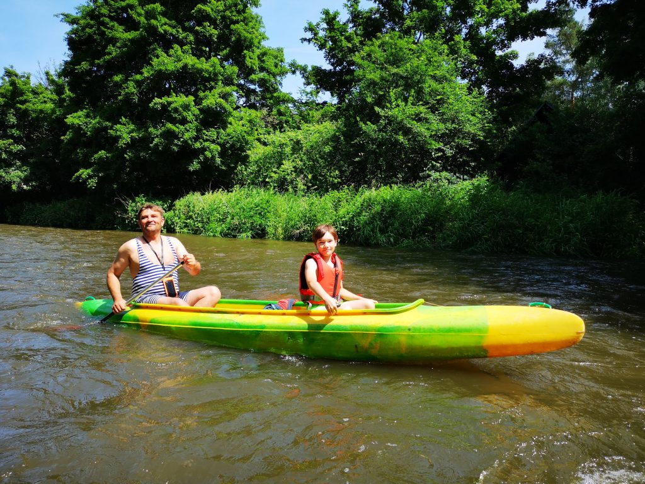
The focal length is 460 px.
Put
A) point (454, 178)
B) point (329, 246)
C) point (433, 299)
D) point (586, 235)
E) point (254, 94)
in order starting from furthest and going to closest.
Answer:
point (254, 94), point (454, 178), point (586, 235), point (433, 299), point (329, 246)

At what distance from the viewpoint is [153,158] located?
18547 millimetres

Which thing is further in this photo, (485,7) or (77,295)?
(485,7)

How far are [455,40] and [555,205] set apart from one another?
10.9 m

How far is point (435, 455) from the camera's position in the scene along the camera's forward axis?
7.93 ft

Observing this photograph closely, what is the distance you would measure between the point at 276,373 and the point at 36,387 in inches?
67.5

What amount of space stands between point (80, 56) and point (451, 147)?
666 inches

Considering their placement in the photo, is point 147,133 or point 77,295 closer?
point 77,295

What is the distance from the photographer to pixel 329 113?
803 inches

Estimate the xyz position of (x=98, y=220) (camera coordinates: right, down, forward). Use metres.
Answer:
(-10.20, -0.96, 20.83)

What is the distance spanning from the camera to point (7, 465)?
230 cm

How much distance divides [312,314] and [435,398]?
1.21 meters

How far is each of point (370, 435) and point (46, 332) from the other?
11.8ft

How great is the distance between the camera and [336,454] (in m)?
2.43

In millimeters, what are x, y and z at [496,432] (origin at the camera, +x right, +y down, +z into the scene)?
(1007, 1106, 2654)

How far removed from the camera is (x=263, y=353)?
4031 mm

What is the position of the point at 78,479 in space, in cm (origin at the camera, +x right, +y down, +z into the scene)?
(-118, 115, 221)

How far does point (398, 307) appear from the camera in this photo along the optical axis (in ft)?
12.2

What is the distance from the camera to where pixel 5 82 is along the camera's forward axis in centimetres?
2586

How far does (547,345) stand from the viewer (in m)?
3.26

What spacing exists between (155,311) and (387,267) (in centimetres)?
486

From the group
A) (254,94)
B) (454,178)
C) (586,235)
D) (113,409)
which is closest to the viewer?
(113,409)

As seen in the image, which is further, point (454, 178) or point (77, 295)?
point (454, 178)
